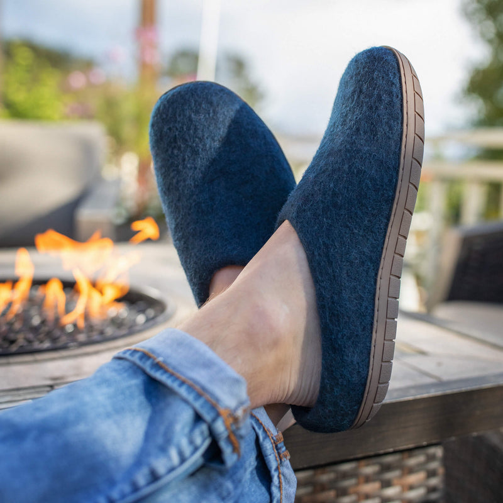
Q: Hey, which is nearer the camera, the blue felted wool slipper at (359, 232) or the rolled denim cuff at (198, 383)?
A: rolled denim cuff
Q: Estimate the actual length of the brown rubber outsole at (395, 245). (Unit: centimeters) A rough figure will do.
A: 27
Q: Please compute the straight-line distance between the rolled denim cuff at (198, 383) and the blue felted wool slipper at (359, 232). (Unit: centimeters) A rough figure will do.
A: 20
